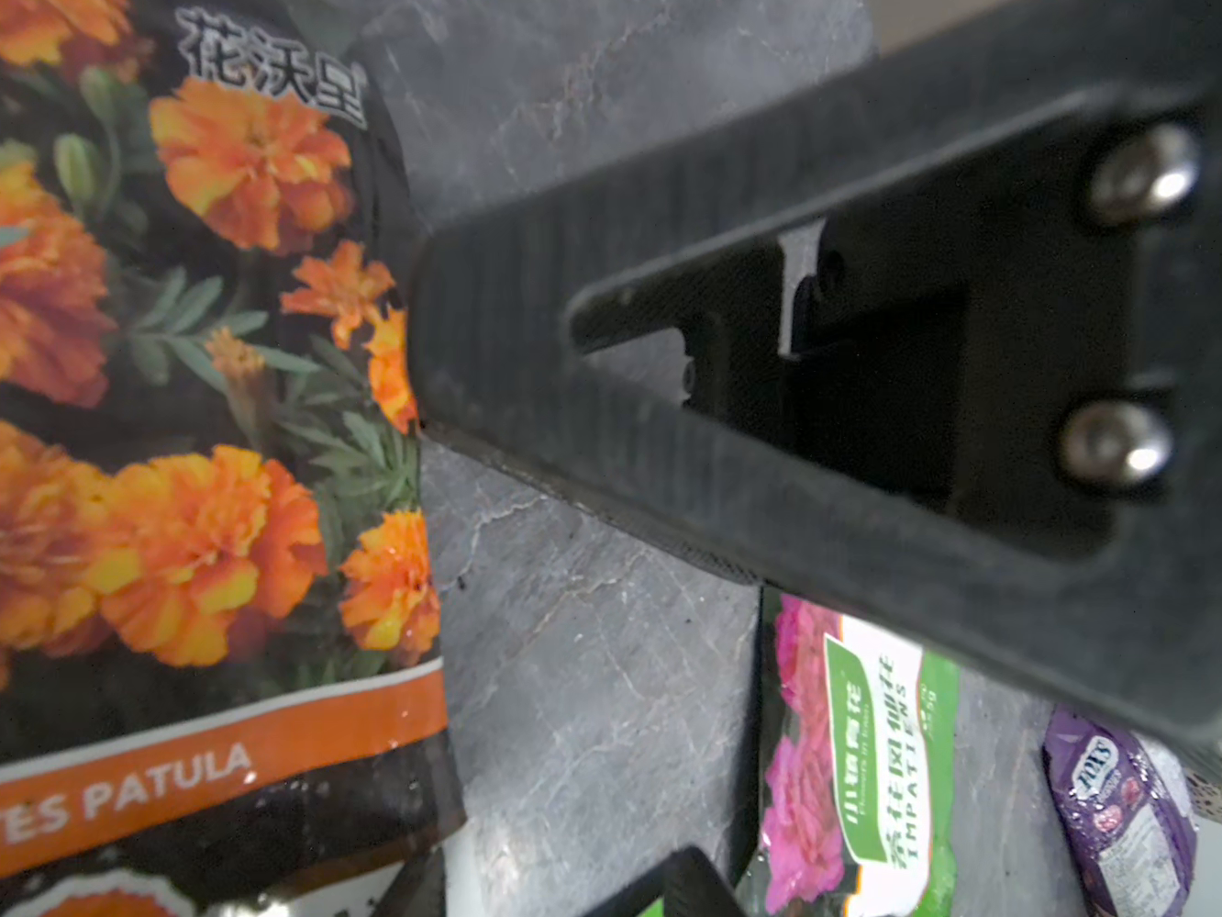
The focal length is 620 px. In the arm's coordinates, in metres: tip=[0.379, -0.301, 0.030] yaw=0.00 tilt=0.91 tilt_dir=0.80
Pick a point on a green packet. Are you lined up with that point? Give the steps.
Green packet: at (855, 859)
Going straight down, the gripper lands at: (473, 828)
Error right in the image ~ 0.127 m
Error up in the image ~ -0.033 m
Image right, in the arm's axes = (cos(yaw), sin(yaw)) = (cos(0.00), sin(0.00)) = (1.000, 0.000)
Image up, in the arm's axes = (-sin(yaw), cos(yaw)) = (0.000, 1.000)
Move = error right * image right + error up * image up = 0.127 * (1.000, 0.000) + (-0.033) * (0.000, 1.000) = (0.127, -0.033) m
New position = tip + move = (0.379, -0.301) + (0.127, -0.033) = (0.506, -0.334) m
Length of the move = sqrt(0.127**2 + (-0.033)**2) = 0.131 m
Lined up (within 0.02 m)? 0.131 >= 0.02, so no
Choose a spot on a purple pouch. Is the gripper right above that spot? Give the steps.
Purple pouch: at (1118, 787)
Going straight down, the gripper lands at: (473, 828)
Error right in the image ~ 0.429 m
Error up in the image ~ -0.064 m (as if seen from straight overhead; perspective puts the point's pixel above the landing spot)
Image right, in the arm's axes = (cos(yaw), sin(yaw)) = (cos(0.00), sin(0.00)) = (1.000, 0.000)
Image up, in the arm's axes = (-sin(yaw), cos(yaw)) = (0.000, 1.000)
Move = error right * image right + error up * image up = 0.429 * (1.000, 0.000) + (-0.064) * (0.000, 1.000) = (0.429, -0.064) m
New position = tip + move = (0.379, -0.301) + (0.429, -0.064) = (0.808, -0.365) m
Length of the move = sqrt(0.429**2 + (-0.064)**2) = 0.434 m
Lined up (within 0.02 m)? 0.434 >= 0.02, so no
